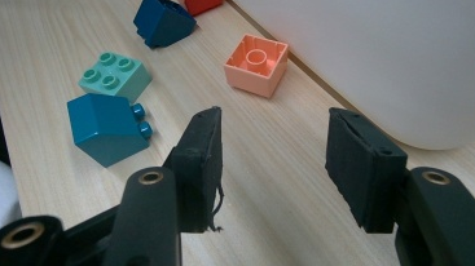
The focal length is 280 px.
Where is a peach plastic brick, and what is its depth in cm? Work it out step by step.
Location: (255, 66)
Edges: (247, 91), (264, 39)
Apparent size = √((264 - 247)² + (91 - 39)²) = 55 px
Physical size ≈ 3.6 cm
Distance from the camera = focal length · physical size / apparent size = 280 · 3.6 / 55 = 18.3 cm
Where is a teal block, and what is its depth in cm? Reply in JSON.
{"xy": [118, 76], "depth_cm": 18.4}
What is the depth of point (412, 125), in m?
0.14
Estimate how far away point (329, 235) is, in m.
0.14
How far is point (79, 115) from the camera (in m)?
0.15
